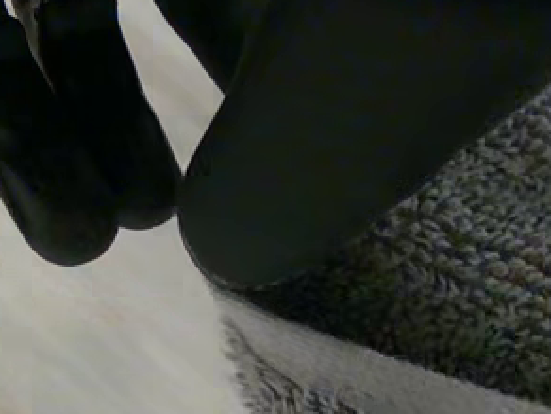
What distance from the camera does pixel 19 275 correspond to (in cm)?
50.7

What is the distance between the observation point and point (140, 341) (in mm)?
514

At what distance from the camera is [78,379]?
50.1 cm

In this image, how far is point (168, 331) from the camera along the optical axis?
521 mm

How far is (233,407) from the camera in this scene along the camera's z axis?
51.9 cm
